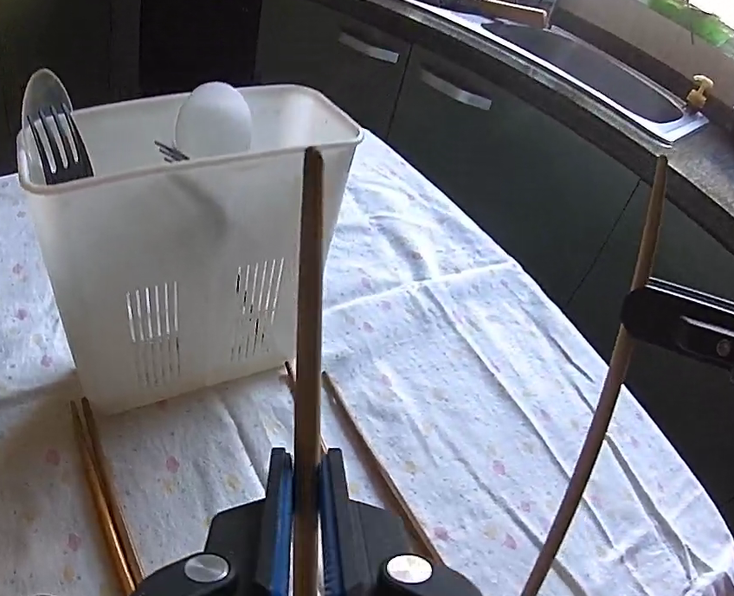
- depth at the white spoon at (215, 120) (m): 0.23
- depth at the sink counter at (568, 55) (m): 0.99
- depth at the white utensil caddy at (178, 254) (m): 0.21
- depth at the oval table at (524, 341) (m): 0.40
